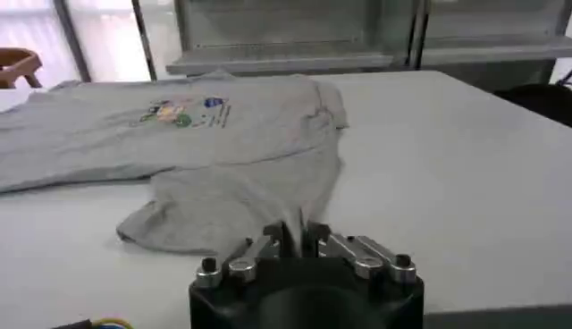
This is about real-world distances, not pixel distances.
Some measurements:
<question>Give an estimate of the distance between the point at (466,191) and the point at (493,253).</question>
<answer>7.2 centimetres</answer>
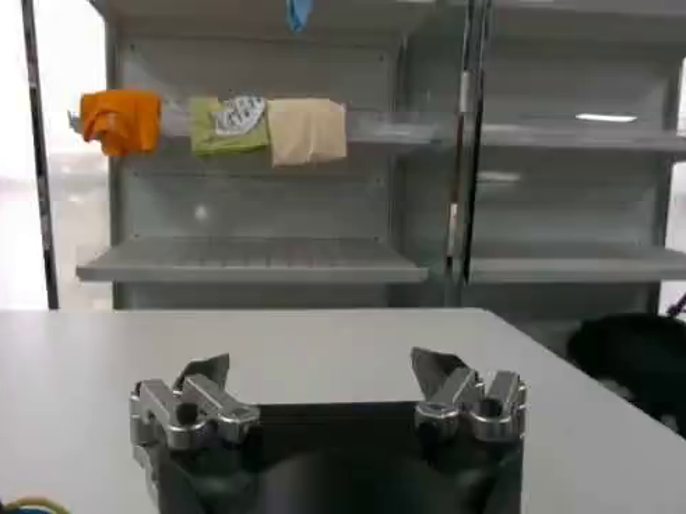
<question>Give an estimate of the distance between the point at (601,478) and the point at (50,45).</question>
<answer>192.9 centimetres</answer>
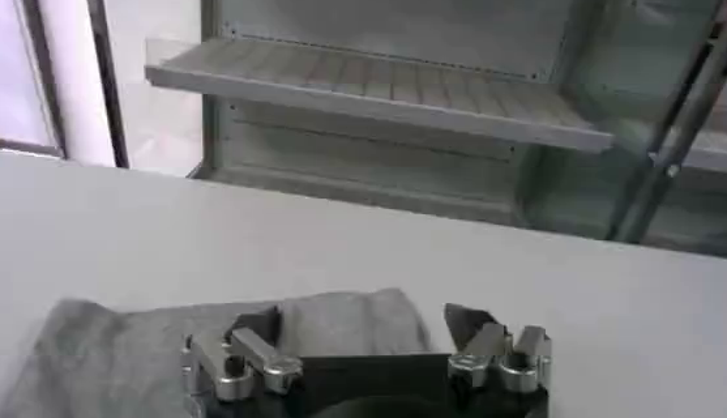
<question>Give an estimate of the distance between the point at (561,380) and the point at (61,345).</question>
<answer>23.8 centimetres</answer>
